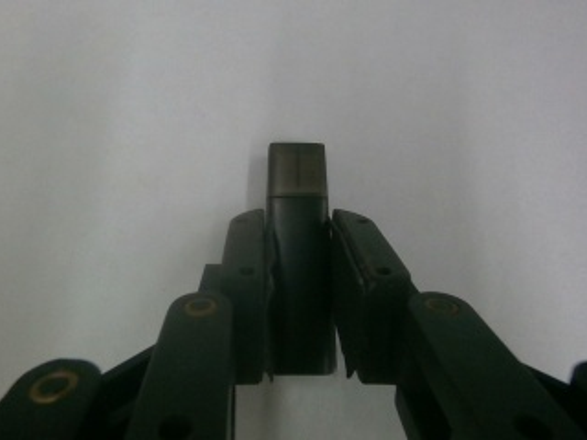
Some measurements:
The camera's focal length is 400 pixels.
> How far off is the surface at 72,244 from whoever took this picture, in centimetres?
10.6 centimetres.
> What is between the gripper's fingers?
A dark, slim rectangular object
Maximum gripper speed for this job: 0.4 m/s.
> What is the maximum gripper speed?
The maximum gripper speed is 0.4 m/s.
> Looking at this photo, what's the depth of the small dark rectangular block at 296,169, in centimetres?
9.5 centimetres.
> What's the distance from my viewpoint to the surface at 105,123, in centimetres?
11.5 centimetres.
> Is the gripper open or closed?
The gripper is partly closed, with its jaws close around an object.
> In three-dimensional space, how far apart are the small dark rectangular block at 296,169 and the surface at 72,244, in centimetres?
6.6 centimetres.
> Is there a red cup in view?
No, there is no red cup in view.
